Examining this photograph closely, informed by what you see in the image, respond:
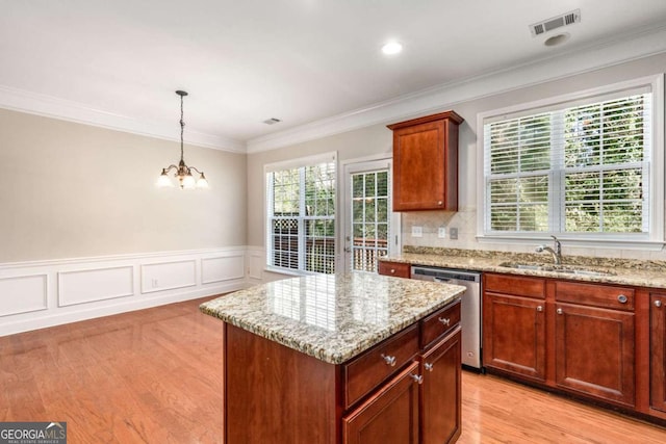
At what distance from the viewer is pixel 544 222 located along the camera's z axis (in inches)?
116

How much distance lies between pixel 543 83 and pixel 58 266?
5.59m

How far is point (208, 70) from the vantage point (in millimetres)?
3094

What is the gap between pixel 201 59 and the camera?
2893mm

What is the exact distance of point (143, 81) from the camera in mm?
3316

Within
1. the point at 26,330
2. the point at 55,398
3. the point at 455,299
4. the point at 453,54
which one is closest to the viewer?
the point at 455,299

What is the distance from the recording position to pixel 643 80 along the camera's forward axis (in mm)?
2508

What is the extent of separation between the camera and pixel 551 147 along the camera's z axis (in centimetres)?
293

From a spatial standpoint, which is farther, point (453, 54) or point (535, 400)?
point (453, 54)

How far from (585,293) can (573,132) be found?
1.44m

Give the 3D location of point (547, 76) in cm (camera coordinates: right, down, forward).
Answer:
(191, -130, 290)

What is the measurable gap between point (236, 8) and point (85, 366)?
3194 millimetres

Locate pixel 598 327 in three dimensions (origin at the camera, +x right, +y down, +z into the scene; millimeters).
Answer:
(1788, 707, 2191)

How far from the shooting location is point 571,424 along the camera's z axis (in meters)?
2.09

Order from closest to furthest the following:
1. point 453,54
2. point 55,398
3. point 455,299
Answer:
point 455,299 → point 55,398 → point 453,54

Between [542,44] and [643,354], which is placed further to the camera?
[542,44]

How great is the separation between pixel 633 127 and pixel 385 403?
9.65ft

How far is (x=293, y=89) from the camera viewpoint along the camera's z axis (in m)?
3.57

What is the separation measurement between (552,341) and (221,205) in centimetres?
488

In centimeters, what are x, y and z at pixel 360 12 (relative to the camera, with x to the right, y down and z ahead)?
(19, -146, 228)

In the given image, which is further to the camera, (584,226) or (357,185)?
(357,185)

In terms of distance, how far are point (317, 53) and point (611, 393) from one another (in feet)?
10.9

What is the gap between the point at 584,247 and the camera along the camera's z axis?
2.73m
